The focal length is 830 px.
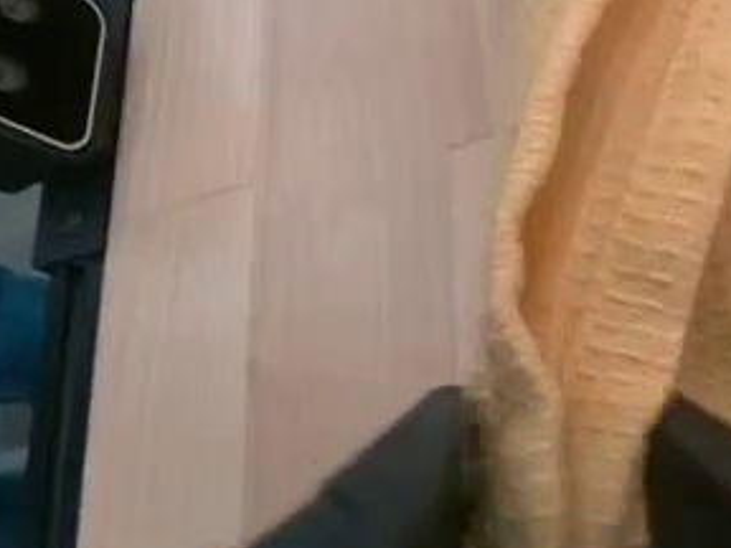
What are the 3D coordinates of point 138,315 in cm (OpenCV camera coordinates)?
(-5.0, 0.9, 19.3)

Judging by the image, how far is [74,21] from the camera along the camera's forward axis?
0.208 meters

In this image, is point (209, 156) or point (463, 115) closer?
point (463, 115)

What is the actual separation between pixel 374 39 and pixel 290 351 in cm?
6.8

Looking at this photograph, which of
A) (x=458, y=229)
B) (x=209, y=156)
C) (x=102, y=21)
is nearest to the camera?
(x=458, y=229)

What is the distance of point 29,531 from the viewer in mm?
194

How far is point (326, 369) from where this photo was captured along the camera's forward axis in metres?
0.160

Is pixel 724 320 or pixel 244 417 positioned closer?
pixel 724 320

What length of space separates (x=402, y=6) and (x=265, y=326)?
73 millimetres

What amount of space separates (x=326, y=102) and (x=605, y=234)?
9.3 cm

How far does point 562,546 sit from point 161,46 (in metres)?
0.169

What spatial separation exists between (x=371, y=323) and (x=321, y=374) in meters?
0.014

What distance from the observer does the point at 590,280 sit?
3.92 inches

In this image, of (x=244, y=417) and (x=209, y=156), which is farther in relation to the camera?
(x=209, y=156)

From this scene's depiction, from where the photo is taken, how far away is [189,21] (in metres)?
0.213

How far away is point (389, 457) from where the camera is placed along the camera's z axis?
8.1 cm

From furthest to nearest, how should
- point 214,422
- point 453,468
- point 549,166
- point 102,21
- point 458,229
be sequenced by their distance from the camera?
point 102,21, point 214,422, point 458,229, point 549,166, point 453,468

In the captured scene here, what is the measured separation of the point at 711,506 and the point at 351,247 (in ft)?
0.329

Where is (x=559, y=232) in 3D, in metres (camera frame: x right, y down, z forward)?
(0.025, -0.005, 0.102)

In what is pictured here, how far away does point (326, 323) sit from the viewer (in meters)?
0.163

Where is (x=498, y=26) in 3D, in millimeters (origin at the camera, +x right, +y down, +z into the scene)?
(27, -49, 160)

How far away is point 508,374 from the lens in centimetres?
9.4

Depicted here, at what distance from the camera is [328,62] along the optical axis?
0.182 meters
